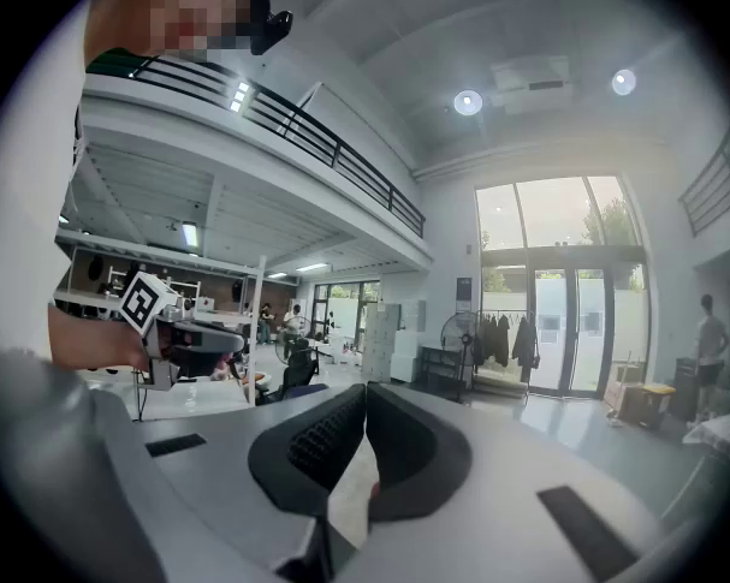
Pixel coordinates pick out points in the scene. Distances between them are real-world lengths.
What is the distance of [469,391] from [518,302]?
1.980m

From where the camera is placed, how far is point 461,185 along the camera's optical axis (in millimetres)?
3678

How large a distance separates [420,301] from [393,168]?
116.41 inches

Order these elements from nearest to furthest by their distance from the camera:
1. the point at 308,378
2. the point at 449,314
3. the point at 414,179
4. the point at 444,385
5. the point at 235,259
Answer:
the point at 308,378, the point at 444,385, the point at 449,314, the point at 414,179, the point at 235,259

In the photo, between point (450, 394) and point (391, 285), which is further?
point (391, 285)

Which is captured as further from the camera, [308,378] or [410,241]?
[410,241]

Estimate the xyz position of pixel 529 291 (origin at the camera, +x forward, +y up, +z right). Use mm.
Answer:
(2775, 13, 3183)

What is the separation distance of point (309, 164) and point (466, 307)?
3.513 meters

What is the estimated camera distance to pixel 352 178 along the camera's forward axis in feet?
8.536

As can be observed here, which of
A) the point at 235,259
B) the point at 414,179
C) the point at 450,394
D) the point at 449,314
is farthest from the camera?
the point at 235,259

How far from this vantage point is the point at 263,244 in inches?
146.80

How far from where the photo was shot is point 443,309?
3644mm

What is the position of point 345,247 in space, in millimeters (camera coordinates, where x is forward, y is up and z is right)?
(3762, 942, -408)

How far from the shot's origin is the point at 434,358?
135.41 inches

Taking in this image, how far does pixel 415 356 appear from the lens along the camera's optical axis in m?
3.407

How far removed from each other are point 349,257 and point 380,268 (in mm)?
894

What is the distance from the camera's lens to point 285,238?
135.07 inches

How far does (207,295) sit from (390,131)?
6777 millimetres

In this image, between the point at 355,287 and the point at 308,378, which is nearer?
the point at 308,378

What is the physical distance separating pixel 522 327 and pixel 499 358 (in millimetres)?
732

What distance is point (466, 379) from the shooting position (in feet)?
10.000

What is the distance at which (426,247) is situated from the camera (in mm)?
3616

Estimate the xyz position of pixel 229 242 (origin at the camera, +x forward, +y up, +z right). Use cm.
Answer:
(355.9, 115.0, -314.0)
